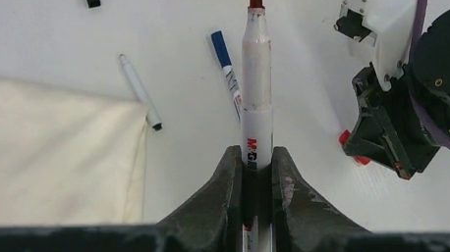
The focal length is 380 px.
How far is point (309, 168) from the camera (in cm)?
39.6
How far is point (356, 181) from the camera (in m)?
0.406
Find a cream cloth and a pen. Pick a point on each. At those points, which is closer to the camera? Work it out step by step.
Cream cloth: pixel (38, 155), depth ≈ 31.8 cm
Pen: pixel (154, 121), depth ≈ 35.9 cm
Compare the depths: 31.8 < 35.9
Closer to the camera: cream cloth
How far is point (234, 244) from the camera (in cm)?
8.0
